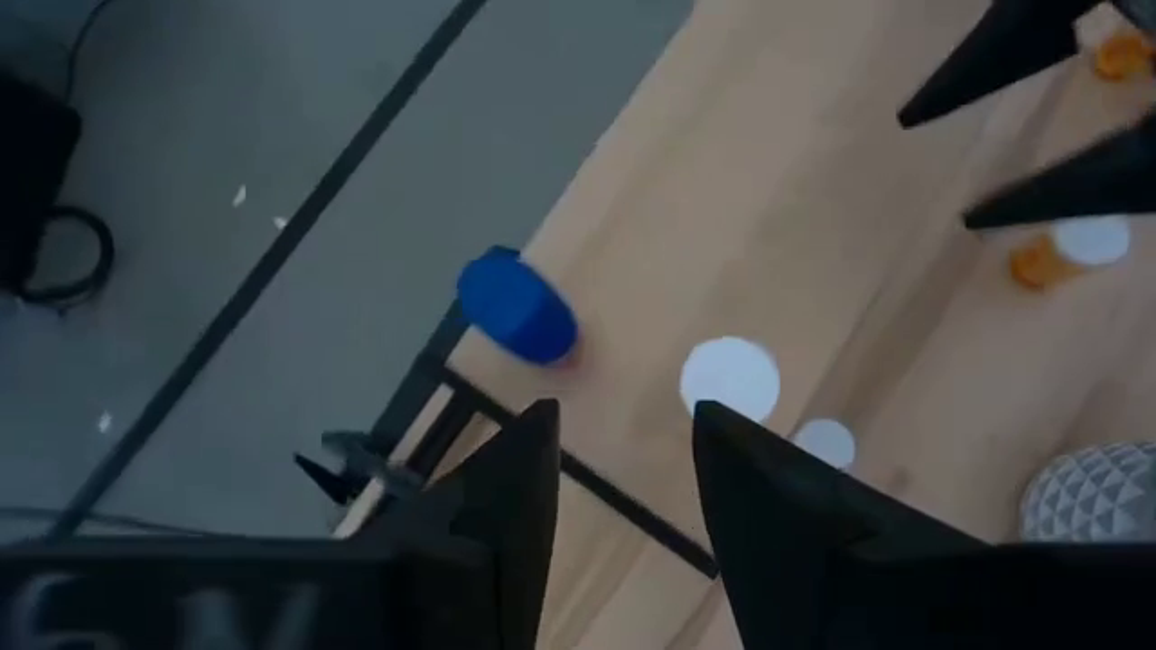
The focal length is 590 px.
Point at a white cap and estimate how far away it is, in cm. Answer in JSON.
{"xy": [728, 369], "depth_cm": 27.2}
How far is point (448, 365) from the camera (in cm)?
35.9
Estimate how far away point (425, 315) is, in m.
1.480
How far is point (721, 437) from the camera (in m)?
0.089
